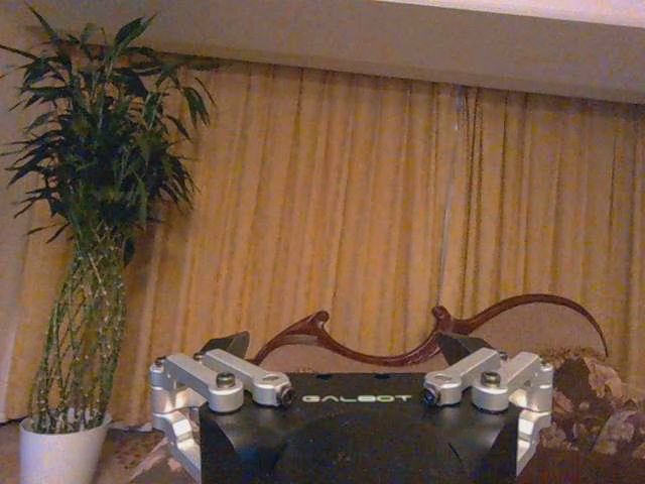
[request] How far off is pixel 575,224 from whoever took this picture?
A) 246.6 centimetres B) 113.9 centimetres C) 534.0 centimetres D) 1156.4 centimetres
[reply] A
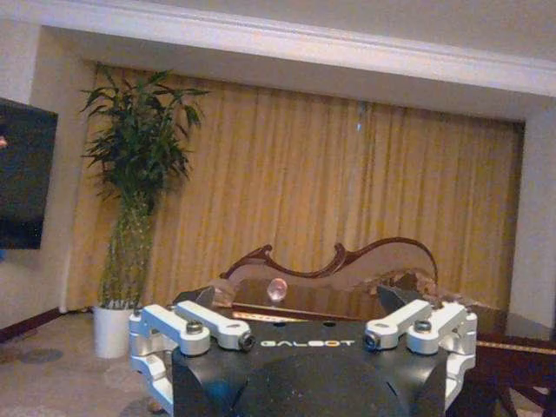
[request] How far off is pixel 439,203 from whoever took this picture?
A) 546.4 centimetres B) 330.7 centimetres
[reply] B
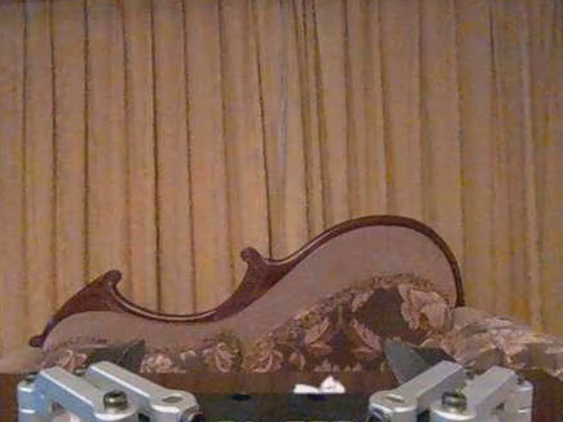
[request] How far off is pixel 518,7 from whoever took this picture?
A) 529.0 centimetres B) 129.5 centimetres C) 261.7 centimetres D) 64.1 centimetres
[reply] C
